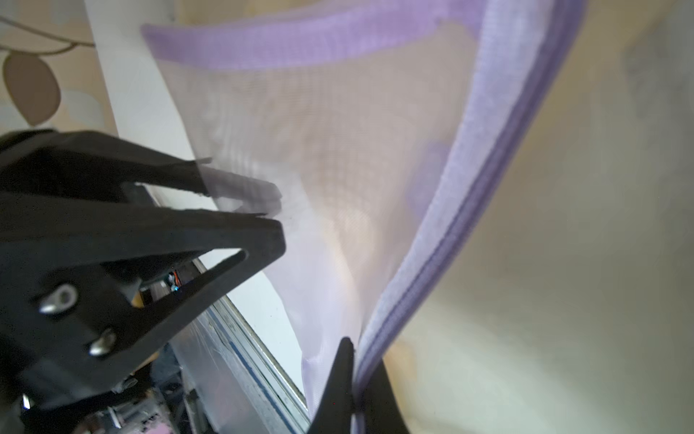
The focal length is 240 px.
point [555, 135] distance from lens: 2.7 inches
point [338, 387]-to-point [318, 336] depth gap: 4.3 inches
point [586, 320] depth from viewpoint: 3.0 inches
